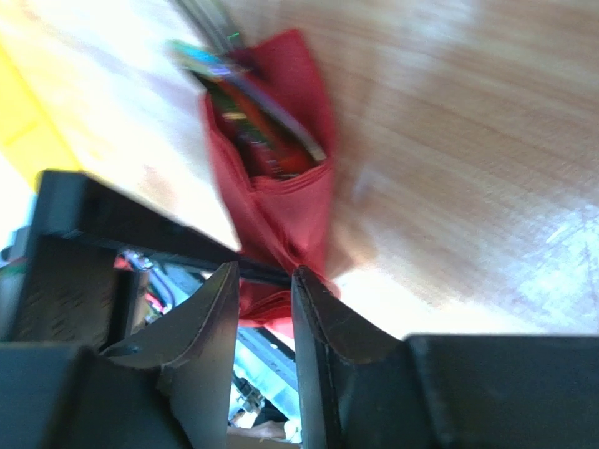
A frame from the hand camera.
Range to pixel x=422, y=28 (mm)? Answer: Approximately 77 mm.
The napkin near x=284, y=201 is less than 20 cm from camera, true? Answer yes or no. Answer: yes
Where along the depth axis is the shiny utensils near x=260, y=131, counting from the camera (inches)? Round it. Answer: The depth is 5 in.
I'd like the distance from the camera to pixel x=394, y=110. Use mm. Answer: Looks like 95 mm.
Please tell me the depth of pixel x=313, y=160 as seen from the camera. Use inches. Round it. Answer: Close to 5 in.
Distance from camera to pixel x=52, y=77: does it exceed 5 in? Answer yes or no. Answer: yes
